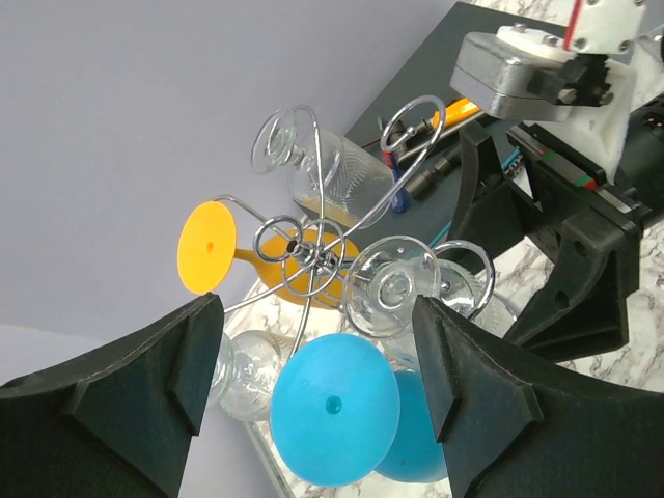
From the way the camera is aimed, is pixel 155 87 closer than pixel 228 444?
Yes

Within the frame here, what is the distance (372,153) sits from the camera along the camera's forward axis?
656mm

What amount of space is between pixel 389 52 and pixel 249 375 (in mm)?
617

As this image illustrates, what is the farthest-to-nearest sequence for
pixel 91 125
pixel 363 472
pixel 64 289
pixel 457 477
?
pixel 64 289 > pixel 91 125 > pixel 363 472 > pixel 457 477

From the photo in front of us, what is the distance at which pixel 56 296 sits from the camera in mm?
612

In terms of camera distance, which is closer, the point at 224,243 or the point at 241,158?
the point at 224,243

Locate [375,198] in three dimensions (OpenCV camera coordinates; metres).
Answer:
(0.036, -0.051, 0.372)

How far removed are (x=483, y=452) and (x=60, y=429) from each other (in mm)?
77

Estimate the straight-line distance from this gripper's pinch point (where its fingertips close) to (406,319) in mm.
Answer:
62

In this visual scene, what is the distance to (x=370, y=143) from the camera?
65.4cm

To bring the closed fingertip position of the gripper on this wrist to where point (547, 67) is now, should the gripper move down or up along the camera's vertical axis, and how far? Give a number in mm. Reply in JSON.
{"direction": "up", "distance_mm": 88}

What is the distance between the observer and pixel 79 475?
0.068 meters

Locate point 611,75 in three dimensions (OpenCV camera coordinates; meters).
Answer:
(0.102, -0.066, 0.149)

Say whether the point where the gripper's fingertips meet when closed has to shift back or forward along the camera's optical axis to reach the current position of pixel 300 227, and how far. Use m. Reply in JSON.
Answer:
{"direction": "forward", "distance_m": 0.110}

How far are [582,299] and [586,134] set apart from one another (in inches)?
2.83

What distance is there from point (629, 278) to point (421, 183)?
15.87 inches

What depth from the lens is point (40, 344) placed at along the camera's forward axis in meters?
0.595

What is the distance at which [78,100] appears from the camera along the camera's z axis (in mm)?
501

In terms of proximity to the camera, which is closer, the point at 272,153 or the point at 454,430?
the point at 454,430

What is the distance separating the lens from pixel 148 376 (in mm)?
90

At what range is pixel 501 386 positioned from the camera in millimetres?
73

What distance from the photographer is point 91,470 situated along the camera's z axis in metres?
0.070

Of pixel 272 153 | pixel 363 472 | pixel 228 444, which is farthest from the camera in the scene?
pixel 228 444

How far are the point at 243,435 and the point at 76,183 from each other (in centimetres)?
47.7

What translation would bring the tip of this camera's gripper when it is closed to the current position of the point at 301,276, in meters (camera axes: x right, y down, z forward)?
(-0.018, -0.003, 0.144)

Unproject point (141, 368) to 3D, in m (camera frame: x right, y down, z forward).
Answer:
(-0.041, 0.024, 0.086)

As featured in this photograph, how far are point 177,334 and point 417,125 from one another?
569 mm
